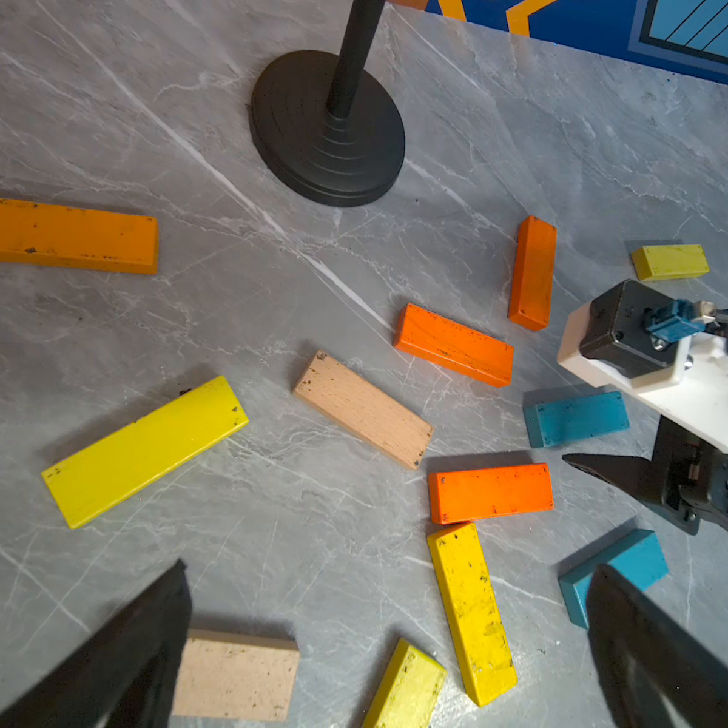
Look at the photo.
- Ignore everything else; how wide is the orange block at column 431, row 337?
- roughly 3.2 centimetres
- what depth is the yellow bar at column 99, row 476 at
- Depth: 19.6 centimetres.
- Which of these is closer to the viewer: the orange bar at column 532, row 284 or the orange block at column 431, row 337?
- The orange block sits closer.
